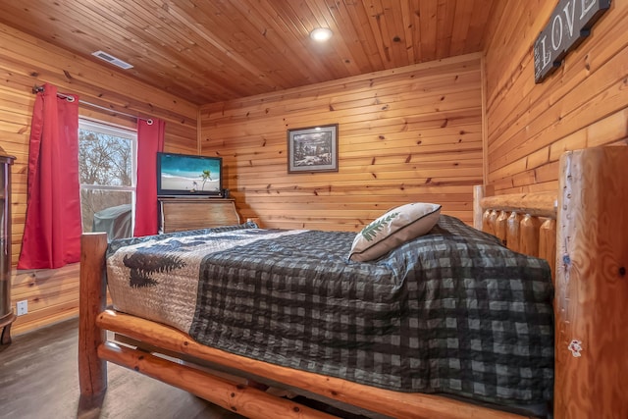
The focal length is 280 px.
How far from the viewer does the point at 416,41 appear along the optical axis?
261cm

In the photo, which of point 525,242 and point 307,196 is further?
point 307,196

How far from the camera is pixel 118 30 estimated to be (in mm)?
2391

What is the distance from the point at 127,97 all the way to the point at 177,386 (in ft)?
10.5

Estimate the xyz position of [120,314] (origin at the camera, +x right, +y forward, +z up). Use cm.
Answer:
(-99, 145, -54)

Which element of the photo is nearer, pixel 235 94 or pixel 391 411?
pixel 391 411

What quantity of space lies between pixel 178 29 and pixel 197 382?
2612 mm

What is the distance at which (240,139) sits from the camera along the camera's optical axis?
13.1ft

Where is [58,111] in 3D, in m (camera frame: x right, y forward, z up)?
(-2.34, 2.59, 0.90)

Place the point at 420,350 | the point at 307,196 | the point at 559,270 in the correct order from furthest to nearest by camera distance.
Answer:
1. the point at 307,196
2. the point at 420,350
3. the point at 559,270

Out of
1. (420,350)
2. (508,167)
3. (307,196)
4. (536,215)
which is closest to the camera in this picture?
(420,350)

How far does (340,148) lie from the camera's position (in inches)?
134

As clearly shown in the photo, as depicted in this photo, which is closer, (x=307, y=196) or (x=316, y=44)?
(x=316, y=44)

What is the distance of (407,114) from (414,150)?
404 mm

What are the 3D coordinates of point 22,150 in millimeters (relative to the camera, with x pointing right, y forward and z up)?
(-2495, 2426, 503)

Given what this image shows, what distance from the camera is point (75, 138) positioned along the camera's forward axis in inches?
107

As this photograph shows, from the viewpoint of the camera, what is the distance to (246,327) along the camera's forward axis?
3.74 feet

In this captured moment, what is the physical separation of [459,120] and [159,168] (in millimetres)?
3366

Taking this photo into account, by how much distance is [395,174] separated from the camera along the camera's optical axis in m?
3.16

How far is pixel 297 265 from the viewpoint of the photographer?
3.66ft

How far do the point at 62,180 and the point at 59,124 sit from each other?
51cm

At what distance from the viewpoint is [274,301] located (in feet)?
3.60

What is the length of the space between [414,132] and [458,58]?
822 mm
